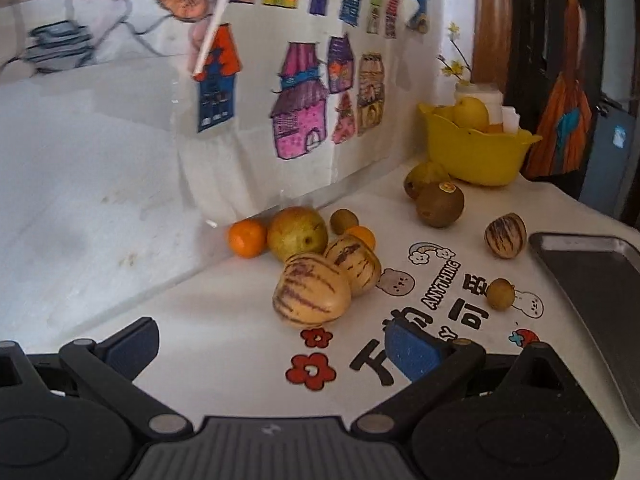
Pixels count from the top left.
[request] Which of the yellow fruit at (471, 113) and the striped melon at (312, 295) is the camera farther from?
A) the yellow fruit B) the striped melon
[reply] A) the yellow fruit
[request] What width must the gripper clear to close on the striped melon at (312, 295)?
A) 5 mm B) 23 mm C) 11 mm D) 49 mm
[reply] D) 49 mm
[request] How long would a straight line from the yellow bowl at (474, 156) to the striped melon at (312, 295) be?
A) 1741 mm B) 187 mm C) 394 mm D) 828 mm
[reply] C) 394 mm
